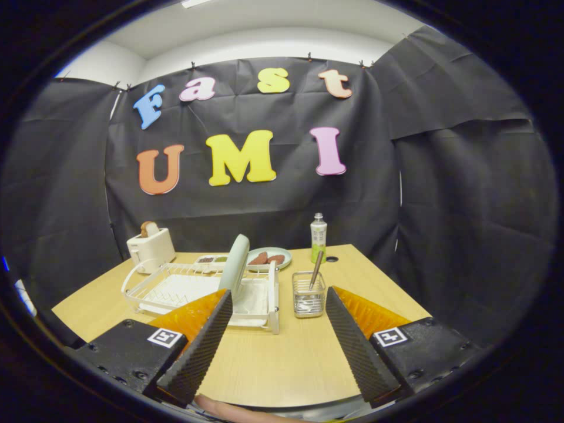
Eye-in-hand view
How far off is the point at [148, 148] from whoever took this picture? 83.3 cm
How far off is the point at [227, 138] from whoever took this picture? 89.4 cm
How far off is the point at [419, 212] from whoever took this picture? 80.0 cm
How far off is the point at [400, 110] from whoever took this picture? 74.5 cm
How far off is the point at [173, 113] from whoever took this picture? 81.8 cm
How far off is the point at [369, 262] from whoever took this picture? 61.1 cm
